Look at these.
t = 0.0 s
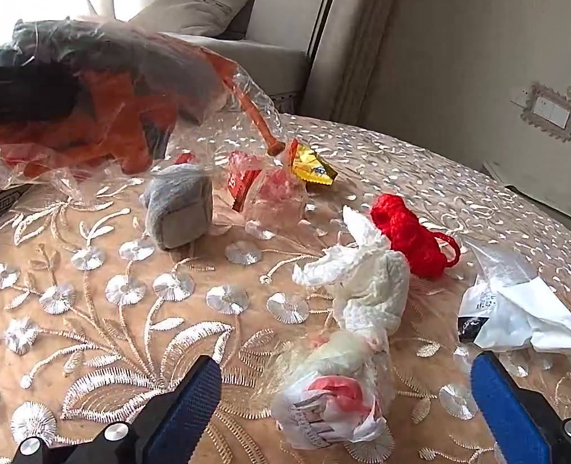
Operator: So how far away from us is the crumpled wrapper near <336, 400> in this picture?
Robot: It's about 9.9 centimeters away.
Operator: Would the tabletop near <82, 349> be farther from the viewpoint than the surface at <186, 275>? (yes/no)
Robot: no
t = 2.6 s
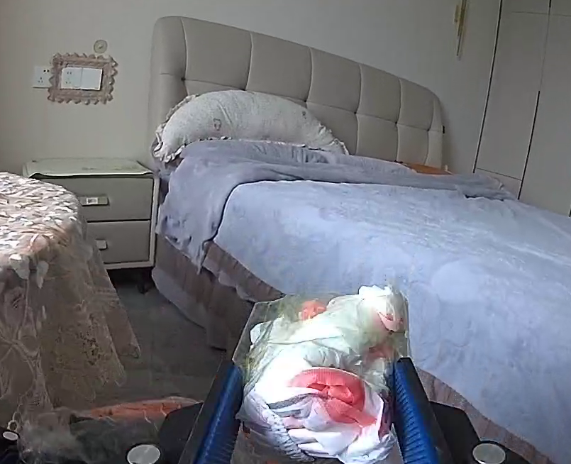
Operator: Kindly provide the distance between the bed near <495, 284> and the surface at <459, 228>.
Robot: They're about 41.7 centimeters apart.
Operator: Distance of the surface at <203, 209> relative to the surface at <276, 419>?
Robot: 115.6 centimeters
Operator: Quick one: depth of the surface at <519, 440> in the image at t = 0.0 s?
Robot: Around 6.0 centimeters.
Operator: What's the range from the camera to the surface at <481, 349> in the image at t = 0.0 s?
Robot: Its depth is about 19.0 centimeters.
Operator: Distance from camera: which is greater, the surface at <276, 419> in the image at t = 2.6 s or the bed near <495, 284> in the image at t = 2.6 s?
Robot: The bed near <495, 284> in the image at t = 2.6 s is the farther one.
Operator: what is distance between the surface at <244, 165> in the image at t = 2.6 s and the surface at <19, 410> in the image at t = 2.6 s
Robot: Around 105.4 centimeters, point to point.
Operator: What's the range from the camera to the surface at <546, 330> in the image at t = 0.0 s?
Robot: 15.6 centimeters from the camera.
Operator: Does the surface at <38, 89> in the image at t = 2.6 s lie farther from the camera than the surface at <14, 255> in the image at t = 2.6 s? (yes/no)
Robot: yes
